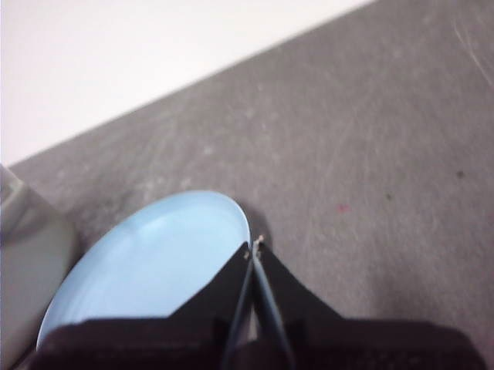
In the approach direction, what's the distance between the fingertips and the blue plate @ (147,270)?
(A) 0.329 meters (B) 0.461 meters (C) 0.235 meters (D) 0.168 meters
D
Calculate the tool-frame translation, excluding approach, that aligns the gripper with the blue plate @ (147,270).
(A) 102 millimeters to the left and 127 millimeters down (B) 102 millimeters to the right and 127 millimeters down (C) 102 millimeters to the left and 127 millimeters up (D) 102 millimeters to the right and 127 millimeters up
A
